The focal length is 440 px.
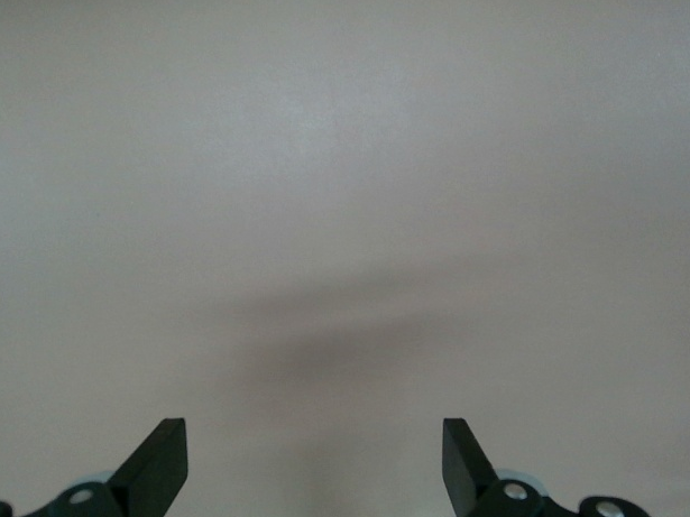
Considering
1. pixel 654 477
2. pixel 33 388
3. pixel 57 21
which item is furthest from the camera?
pixel 654 477

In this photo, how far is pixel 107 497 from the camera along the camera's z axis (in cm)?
10.3

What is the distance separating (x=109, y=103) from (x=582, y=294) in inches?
25.89

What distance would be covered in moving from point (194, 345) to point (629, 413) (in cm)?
61.9

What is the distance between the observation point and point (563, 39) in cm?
53.0

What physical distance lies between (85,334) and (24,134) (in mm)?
264

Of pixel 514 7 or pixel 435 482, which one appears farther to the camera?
pixel 435 482

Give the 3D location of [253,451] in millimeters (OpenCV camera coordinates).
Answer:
(-130, 273, 610)

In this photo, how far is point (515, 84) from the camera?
0.538m

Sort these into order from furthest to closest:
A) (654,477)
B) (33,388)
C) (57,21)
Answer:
1. (654,477)
2. (33,388)
3. (57,21)

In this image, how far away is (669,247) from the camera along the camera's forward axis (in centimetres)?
57.7

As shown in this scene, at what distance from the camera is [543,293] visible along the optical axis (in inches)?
22.98

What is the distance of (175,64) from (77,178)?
18.9 cm

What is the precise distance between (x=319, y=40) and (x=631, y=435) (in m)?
0.690

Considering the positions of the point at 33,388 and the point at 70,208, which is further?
the point at 33,388

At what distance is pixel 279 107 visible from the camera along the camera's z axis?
0.534 meters

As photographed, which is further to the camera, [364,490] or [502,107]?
[364,490]

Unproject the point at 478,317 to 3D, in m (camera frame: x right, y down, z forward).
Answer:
(0.180, 0.080, 0.587)

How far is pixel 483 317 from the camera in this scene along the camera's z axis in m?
0.587

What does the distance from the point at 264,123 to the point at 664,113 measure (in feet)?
1.657

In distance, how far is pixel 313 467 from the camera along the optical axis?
61.7 centimetres

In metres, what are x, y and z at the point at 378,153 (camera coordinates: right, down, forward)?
(0.042, -0.132, 0.547)

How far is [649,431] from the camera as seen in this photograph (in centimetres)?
62.2
